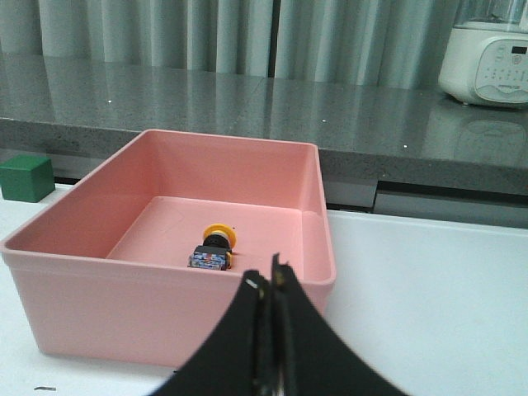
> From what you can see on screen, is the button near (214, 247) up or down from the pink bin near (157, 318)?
up
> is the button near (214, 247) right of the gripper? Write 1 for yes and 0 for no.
0
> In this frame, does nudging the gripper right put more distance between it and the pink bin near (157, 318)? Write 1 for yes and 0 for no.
1
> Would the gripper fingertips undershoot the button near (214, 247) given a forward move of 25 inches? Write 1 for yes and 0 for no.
0
